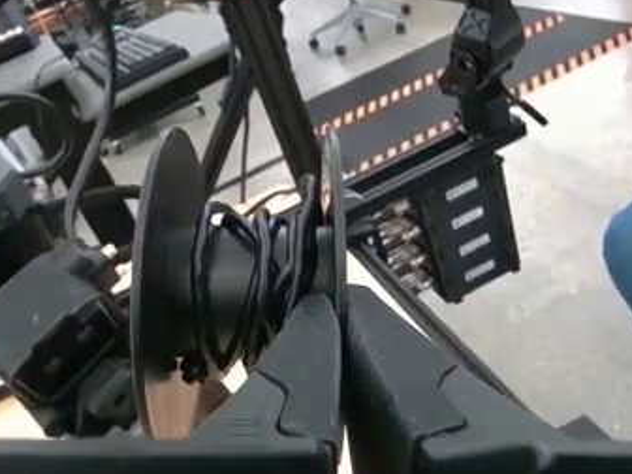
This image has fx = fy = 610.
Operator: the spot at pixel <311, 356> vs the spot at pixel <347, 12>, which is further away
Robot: Seen from the camera, of the spot at pixel <311, 356> and the spot at pixel <347, 12> the further one is the spot at pixel <347, 12>.
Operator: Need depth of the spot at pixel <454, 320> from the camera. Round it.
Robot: From the lens, the spot at pixel <454, 320> is about 1.6 meters away.
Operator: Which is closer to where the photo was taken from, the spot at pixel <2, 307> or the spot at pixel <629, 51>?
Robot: Of the spot at pixel <629, 51> and the spot at pixel <2, 307>, the one nearer the lens is the spot at pixel <2, 307>.
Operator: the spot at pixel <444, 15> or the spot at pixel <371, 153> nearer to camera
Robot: The spot at pixel <444, 15> and the spot at pixel <371, 153> differ in depth, and the closer of them is the spot at pixel <371, 153>.
